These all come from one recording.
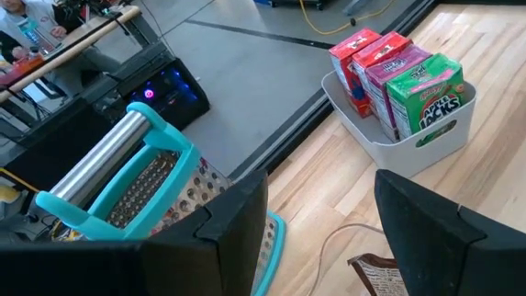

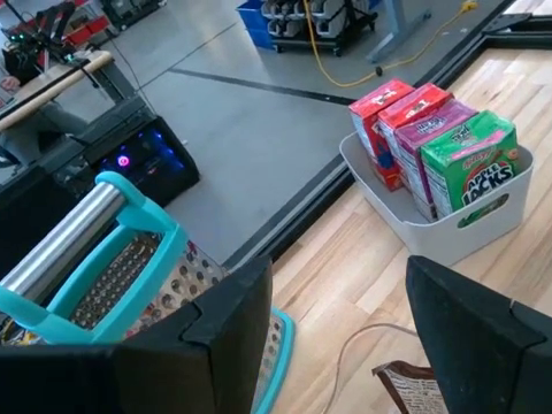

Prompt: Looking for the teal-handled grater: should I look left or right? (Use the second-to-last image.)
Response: left

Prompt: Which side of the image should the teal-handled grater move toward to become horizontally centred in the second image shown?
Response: right

